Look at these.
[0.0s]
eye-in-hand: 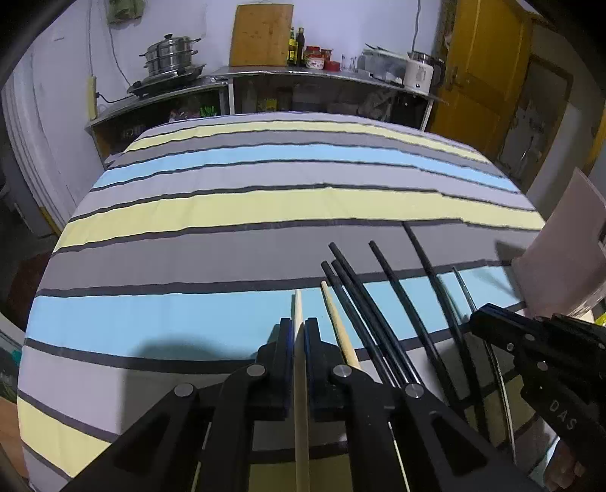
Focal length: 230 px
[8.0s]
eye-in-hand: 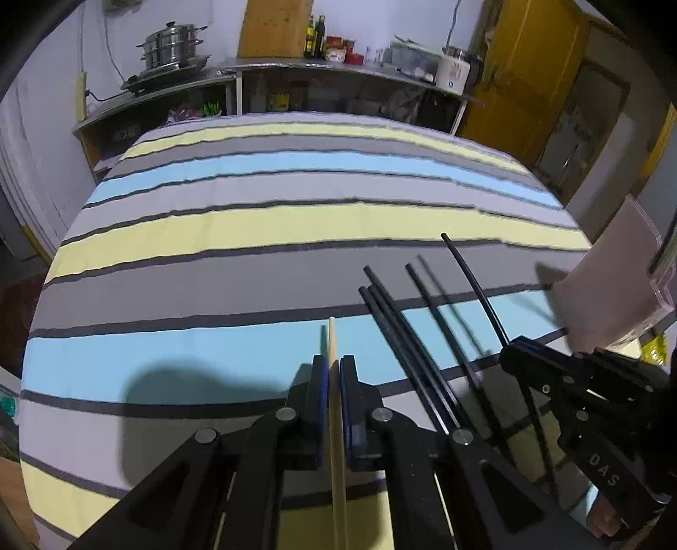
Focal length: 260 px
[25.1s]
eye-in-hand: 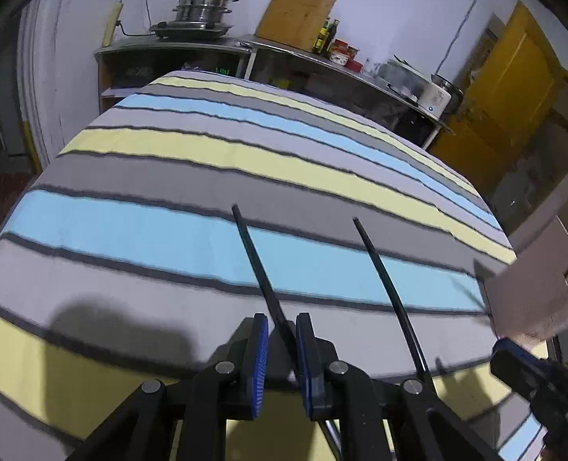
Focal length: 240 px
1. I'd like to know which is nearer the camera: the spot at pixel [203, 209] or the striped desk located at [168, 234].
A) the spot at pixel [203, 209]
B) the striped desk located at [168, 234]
B) the striped desk located at [168, 234]
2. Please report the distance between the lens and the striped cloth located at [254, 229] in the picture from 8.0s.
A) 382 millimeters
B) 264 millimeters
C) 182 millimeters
C) 182 millimeters
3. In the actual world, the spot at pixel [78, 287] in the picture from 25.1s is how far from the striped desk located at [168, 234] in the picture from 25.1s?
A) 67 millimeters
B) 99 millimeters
A) 67 millimeters
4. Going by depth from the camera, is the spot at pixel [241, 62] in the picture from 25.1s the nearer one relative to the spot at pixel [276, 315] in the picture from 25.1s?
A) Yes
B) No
B) No
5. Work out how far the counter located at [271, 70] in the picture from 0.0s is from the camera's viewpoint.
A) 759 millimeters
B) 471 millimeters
A) 759 millimeters
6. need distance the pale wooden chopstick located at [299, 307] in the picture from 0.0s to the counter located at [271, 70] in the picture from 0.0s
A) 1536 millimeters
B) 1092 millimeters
B) 1092 millimeters
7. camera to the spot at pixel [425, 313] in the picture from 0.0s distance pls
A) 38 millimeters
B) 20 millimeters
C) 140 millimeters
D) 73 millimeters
C) 140 millimeters
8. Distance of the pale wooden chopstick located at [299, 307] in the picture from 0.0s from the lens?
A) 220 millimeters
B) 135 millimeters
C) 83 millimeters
B) 135 millimeters
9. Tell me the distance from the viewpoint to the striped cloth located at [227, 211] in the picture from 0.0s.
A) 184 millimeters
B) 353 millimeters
A) 184 millimeters
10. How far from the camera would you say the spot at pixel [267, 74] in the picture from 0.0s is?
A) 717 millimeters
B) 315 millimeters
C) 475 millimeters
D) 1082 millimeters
A) 717 millimeters
